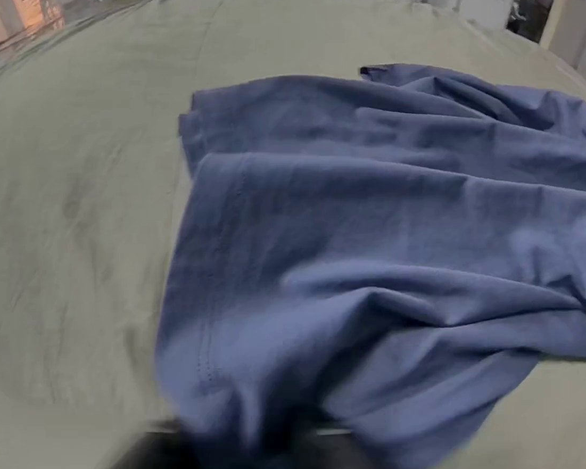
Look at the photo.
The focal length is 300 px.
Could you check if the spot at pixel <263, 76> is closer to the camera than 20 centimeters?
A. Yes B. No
B
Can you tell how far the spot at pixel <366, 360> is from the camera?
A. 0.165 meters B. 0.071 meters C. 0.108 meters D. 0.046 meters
C
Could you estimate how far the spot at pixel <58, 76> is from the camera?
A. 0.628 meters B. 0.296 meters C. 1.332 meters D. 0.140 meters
B
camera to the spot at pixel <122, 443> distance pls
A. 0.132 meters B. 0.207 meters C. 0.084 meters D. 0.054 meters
C
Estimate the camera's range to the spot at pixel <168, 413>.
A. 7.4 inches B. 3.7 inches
B
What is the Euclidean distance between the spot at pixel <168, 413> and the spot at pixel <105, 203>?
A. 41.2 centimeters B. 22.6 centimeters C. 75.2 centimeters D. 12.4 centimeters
D
